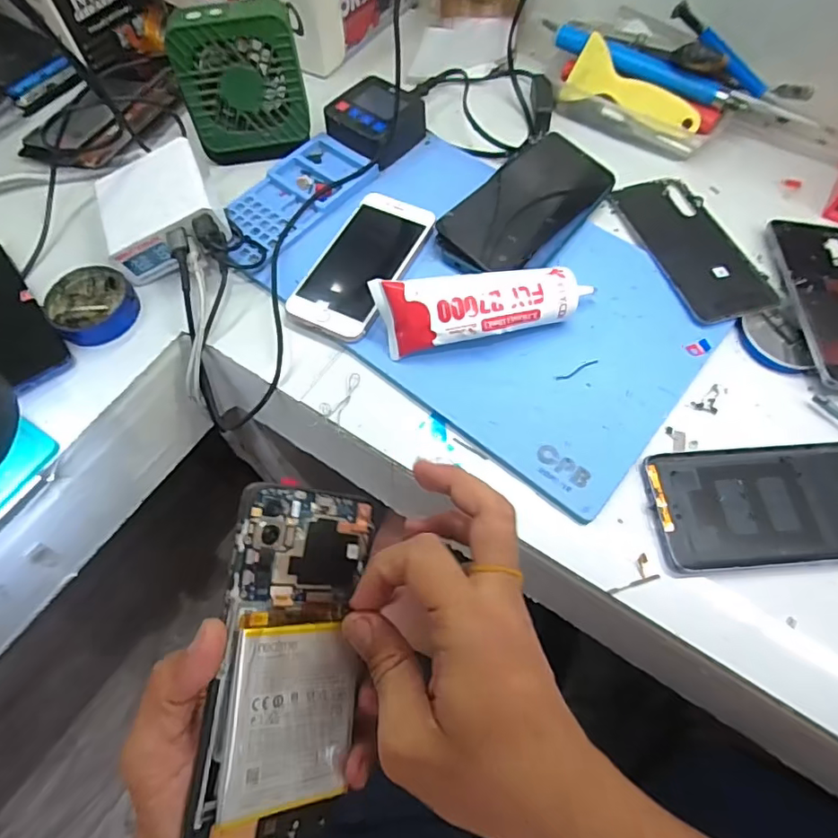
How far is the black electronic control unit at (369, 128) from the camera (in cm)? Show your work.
Opposite edges: (344, 145), (416, 91)
Real size across the line of sight ≈ 8.0 cm
Apparent size = √((416 - 344)² + (145 - 91)²) = 90 px
Focal length ≈ 540 px
Depth = focal length × real size / apparent size = 540 × 8.0 / 90 = 48.0 cm
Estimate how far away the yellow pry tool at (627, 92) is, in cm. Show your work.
Opposite edges: (573, 64), (696, 134)
Real size across the line of sight ≈ 12.8 cm
Apparent size = √((696 - 573)² + (134 - 64)²) = 142 px
Depth = focal length × real size / apparent size = 540 × 12.8 / 142 = 48.7 cm
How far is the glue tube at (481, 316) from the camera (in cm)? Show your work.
Opposite edges: (387, 336), (595, 289)
Real size across the line of sight ≈ 15.2 cm
Apparent size = √((595 - 387)² + (336 - 289)²) = 213 px
Depth = focal length × real size / apparent size = 540 × 15.2 / 213 = 38.5 cm
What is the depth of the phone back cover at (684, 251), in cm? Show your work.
Opposite edges: (644, 182), (742, 316)
Real size across the line of sight ≈ 13.5 cm
Apparent size = √((742 - 644)² + (316 - 182)²) = 166 px
Depth = focal length × real size / apparent size = 540 × 13.5 / 166 = 43.9 cm
